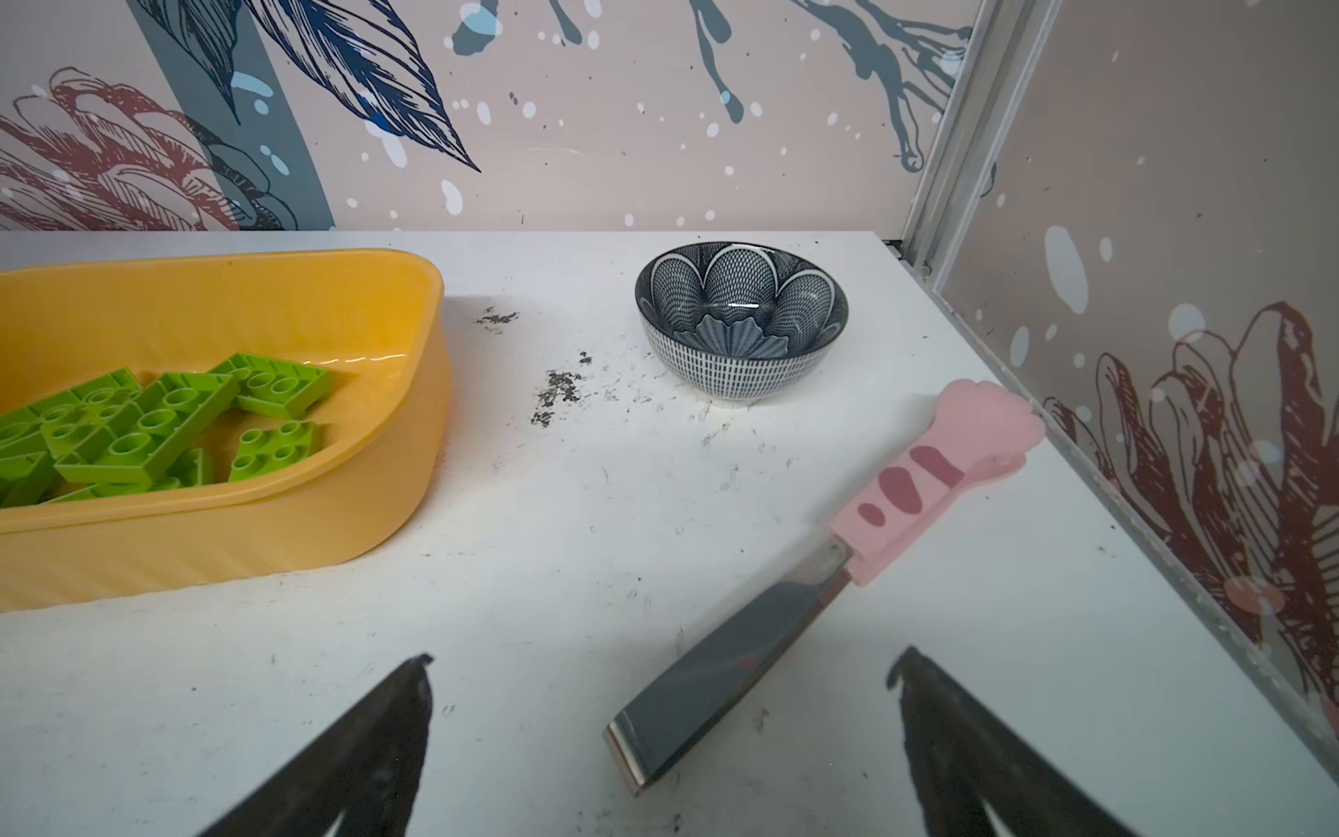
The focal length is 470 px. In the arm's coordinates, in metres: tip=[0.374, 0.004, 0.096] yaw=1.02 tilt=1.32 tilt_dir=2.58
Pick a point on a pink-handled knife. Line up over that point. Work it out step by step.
Pink-handled knife: at (810, 588)
Where the gripper would land: (656, 786)
Error right in the picture ≈ 0.056 m
Error up in the picture ≈ 0.053 m
Picture right, in the arm's axes = (cos(yaw), sin(yaw)) = (cos(1.02), sin(1.02)) = (0.523, 0.852)
Picture up, in the arm's axes = (-sin(yaw), cos(yaw)) = (-0.852, 0.523)
Move = error right * picture right + error up * picture up = 0.056 * (0.523, 0.852) + 0.053 * (-0.852, 0.523) = (-0.016, 0.075) m
Goal = tip + move = (0.374, 0.004) + (-0.016, 0.075) = (0.358, 0.079) m
Distance to move = sqrt((-0.016)^2 + 0.075^2) = 0.077 m
Lined up before moving (within 0.02 m)? 0.077 >= 0.02, so no
